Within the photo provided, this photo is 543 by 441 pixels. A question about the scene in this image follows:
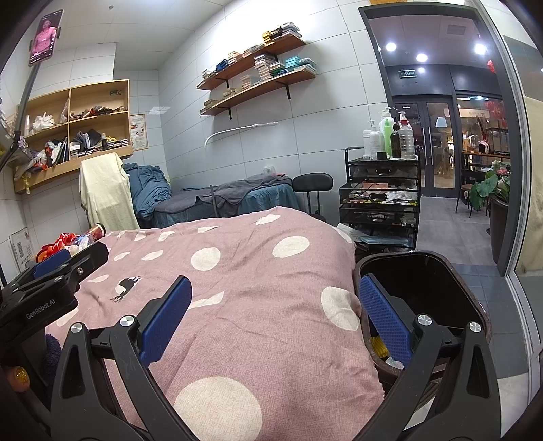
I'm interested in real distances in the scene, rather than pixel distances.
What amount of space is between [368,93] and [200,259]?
1.38 m

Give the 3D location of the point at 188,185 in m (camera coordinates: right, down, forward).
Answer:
(-1.198, -0.464, 2.663)

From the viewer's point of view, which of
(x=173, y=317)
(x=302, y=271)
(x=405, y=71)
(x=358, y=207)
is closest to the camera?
(x=173, y=317)

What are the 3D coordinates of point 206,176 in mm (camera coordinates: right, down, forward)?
(-820, -502, 2350)

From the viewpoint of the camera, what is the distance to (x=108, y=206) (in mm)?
1312

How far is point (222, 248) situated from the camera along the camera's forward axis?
46.1 centimetres

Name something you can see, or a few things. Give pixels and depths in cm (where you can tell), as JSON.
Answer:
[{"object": "black mesh trolley", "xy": [380, 193]}, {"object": "dark waste bin", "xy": [421, 298], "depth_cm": 37.9}]

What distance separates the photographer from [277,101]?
59.81 inches

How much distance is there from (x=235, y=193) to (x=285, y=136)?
725mm

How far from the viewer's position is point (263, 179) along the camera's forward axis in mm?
1399

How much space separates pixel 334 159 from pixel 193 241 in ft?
3.93

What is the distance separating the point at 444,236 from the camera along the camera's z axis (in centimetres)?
181.9

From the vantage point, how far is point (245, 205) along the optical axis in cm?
118.1

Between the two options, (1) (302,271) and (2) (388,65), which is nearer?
(1) (302,271)

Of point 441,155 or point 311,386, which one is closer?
point 311,386

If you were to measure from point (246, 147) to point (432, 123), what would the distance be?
3747 millimetres

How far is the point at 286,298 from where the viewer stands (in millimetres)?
234

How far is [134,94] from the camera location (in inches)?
90.32
